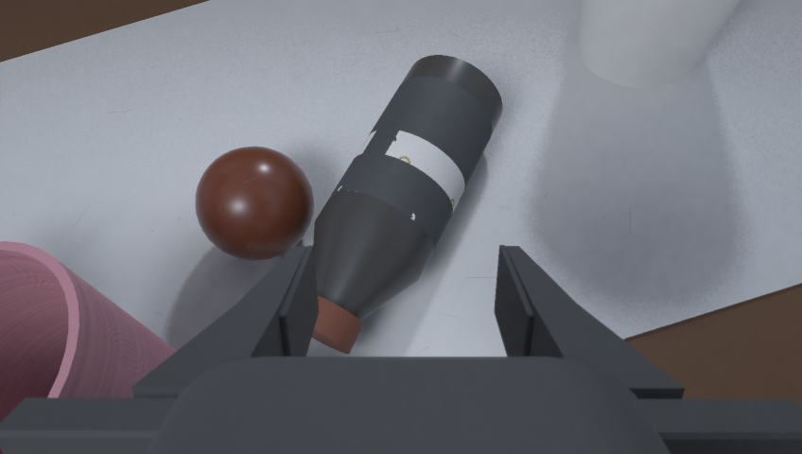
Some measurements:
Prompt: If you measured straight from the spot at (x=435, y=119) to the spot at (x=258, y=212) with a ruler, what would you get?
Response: 0.09 m

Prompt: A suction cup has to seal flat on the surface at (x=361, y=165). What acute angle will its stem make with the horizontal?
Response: 61°

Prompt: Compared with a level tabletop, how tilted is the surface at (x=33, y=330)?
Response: 83°

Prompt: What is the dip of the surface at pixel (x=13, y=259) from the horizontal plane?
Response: 83°

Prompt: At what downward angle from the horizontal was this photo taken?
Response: 61°

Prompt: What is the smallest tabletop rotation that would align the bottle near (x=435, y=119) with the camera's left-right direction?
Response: 63°

